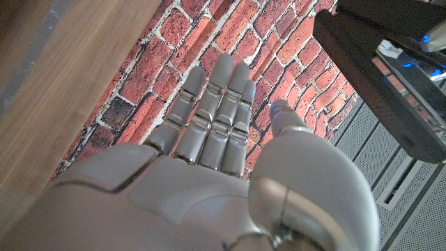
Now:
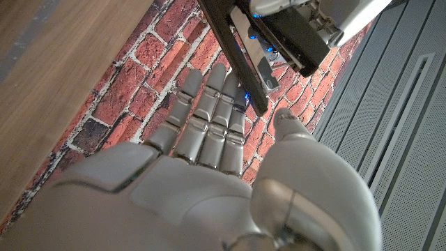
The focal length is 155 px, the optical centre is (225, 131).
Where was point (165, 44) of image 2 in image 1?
[190, 20]
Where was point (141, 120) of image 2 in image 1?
[164, 101]
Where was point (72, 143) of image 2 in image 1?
[101, 119]
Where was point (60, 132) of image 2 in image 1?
[91, 108]
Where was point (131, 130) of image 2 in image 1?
[154, 110]
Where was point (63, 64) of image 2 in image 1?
[94, 38]
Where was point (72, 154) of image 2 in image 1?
[101, 130]
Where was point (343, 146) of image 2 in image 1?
[371, 142]
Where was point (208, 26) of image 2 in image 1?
[236, 1]
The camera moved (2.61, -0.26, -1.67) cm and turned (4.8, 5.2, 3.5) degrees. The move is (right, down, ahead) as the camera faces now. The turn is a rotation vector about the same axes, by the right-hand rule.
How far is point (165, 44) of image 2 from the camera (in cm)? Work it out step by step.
In image 1: (190, 20)
Lens distortion: small, but non-square pixels can throw off triangulation
Depth ≈ 48.7 cm
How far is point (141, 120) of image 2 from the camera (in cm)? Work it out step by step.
In image 1: (164, 101)
Lens distortion: small
Without the rotation = (164, 101) rotated by (-4.8, -5.2, -3.5) degrees = (147, 118)
Parallax in x = 147 - 141 = 6 px, too small to triangulate
Depth ≈ 49.8 cm
